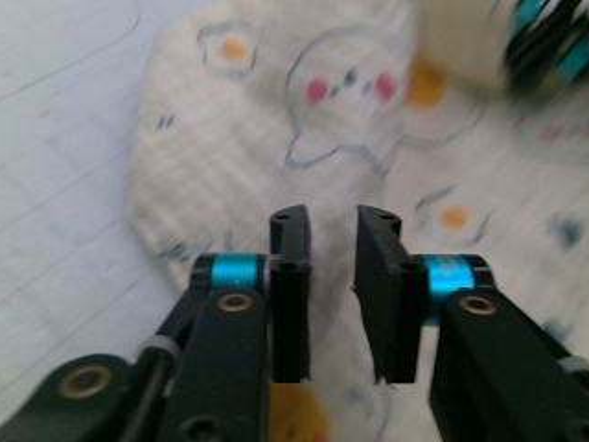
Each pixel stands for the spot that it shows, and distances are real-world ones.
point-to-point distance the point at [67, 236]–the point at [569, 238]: 20.2cm.
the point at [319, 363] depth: 12.9cm.
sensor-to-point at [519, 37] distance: 18.9cm.
